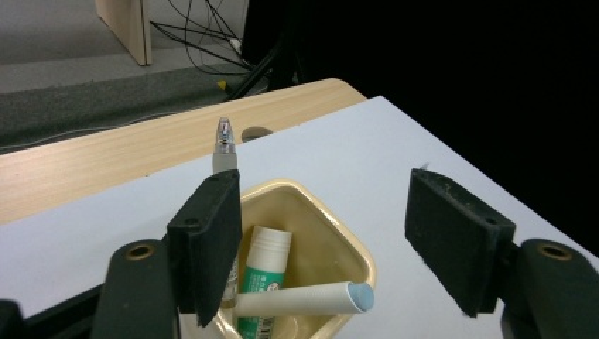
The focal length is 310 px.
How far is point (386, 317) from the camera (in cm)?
26.2
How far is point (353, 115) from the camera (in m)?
0.464
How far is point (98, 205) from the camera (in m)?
0.261
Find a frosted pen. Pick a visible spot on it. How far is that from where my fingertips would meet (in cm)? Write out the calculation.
Where the fingertips would meet: at (325, 190), depth ≈ 11.4 cm
Frosted pen: at (335, 298), depth ≈ 12.5 cm
Forward = object depth - fingertip depth = 12.5 - 11.4 = 1.1 cm
Right of the fingertips ≈ 0.5 cm
Down from the fingertips ≈ 4.5 cm
Straight-line distance = sqrt(forward^2 + right^2 + down^2) = sqrt(1.1^2 + 0.5^2 + 4.5^2) = 4.7 cm
